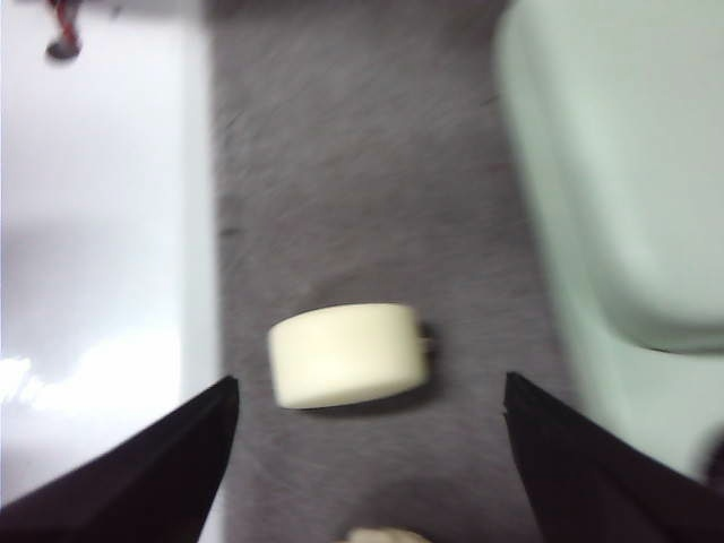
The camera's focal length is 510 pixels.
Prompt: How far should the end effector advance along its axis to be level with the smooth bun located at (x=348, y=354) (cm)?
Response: 6.3 centimetres.

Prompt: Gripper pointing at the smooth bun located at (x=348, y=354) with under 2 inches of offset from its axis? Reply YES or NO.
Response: YES.

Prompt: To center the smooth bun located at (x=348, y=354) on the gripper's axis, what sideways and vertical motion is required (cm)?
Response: 0.9 centimetres to the left / 2.7 centimetres down.

